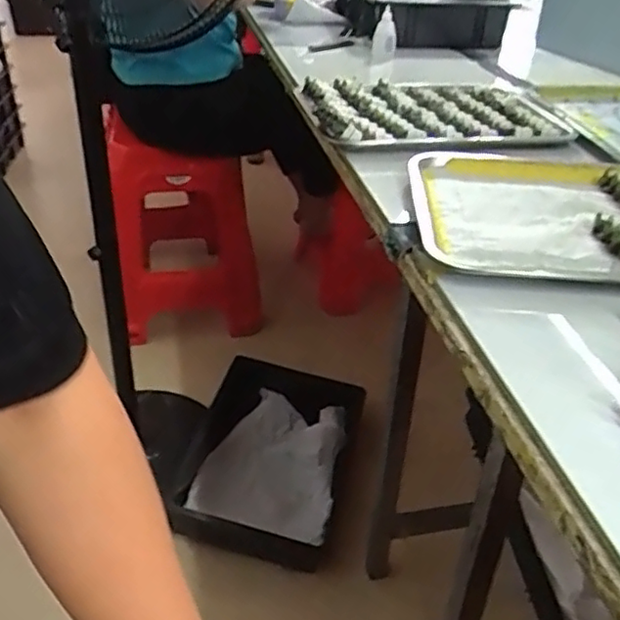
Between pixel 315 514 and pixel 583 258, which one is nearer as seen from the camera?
pixel 583 258

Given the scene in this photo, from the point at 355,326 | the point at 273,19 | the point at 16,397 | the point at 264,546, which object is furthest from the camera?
the point at 355,326

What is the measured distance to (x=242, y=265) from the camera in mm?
1756

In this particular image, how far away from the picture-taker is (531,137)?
861 millimetres

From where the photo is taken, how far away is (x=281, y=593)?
4.291ft

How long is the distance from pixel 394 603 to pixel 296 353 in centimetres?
103.4

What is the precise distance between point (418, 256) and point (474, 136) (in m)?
0.318

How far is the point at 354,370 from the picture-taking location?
6.281 ft

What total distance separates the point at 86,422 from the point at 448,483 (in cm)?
123.7

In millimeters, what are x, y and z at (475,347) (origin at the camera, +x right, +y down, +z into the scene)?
(126, 29, 492)

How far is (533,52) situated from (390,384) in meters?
1.008

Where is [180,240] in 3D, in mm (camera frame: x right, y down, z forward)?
(-458, -247, 2282)

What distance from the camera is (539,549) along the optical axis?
1.038 metres

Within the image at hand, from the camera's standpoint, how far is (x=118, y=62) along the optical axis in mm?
1639

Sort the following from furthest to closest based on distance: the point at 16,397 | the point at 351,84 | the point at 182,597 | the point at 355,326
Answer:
the point at 355,326
the point at 351,84
the point at 182,597
the point at 16,397

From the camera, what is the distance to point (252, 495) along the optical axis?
4.579ft

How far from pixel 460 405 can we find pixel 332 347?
2.384ft

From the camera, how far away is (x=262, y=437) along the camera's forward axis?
1471mm

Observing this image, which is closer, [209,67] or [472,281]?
[472,281]

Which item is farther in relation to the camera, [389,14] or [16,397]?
[389,14]

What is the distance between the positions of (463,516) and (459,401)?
242 millimetres

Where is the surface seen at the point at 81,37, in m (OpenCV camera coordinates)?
(-0.340, -0.405, 0.961)

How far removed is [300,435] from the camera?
1442 millimetres
